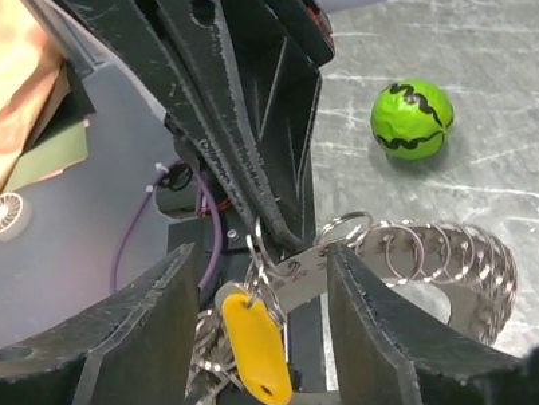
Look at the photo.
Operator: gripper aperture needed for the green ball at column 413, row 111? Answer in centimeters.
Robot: approx. 7.9 centimeters
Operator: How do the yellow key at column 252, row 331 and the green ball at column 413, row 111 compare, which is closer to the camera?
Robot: the yellow key
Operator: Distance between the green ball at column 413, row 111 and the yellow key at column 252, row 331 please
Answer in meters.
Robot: approx. 0.383 meters
